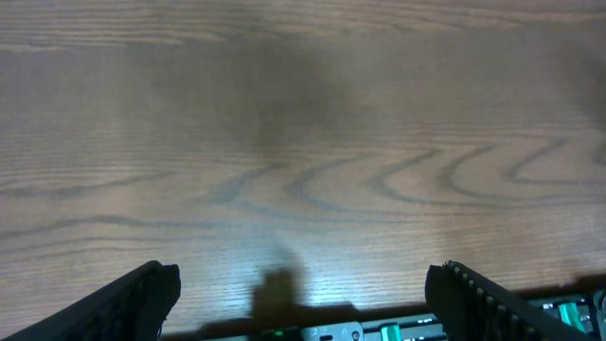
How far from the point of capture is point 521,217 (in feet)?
1.385

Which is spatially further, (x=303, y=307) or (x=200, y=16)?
(x=200, y=16)

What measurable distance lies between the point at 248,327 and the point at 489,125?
16.79 inches

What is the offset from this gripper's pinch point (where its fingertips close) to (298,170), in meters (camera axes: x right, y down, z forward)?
(-0.008, -0.033, 0.316)

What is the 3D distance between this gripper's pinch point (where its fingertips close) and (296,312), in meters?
0.326

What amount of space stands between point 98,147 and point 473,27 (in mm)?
556

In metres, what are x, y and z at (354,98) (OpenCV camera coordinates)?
(0.069, -0.100, 0.430)

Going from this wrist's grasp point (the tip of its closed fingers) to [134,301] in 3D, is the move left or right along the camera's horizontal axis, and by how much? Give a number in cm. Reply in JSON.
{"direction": "left", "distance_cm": 4.2}

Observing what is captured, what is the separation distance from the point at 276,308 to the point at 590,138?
0.507 metres

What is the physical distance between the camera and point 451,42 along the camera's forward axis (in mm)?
451

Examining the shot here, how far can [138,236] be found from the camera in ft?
1.269

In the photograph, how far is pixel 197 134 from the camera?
0.408m

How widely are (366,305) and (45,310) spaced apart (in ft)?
1.295

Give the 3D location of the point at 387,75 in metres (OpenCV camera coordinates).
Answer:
(0.117, -0.136, 0.438)

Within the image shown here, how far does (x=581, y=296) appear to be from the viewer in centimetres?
39.8

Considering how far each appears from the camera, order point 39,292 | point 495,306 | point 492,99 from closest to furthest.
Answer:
point 495,306 < point 39,292 < point 492,99

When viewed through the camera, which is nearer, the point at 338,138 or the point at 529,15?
the point at 338,138

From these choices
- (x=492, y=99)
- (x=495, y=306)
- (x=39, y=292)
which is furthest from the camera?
(x=492, y=99)

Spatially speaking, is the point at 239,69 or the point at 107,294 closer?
the point at 107,294

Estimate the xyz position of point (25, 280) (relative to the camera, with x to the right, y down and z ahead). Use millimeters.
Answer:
(-342, 135, 372)

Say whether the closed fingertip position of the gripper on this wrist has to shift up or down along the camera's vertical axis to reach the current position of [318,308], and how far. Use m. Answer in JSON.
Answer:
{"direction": "down", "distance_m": 0.141}

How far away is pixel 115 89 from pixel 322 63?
0.283 meters

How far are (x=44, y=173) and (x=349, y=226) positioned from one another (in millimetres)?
399

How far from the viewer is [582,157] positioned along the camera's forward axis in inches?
17.32

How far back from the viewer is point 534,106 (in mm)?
446

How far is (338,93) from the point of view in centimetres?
42.9

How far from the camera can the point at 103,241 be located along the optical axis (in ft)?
1.258
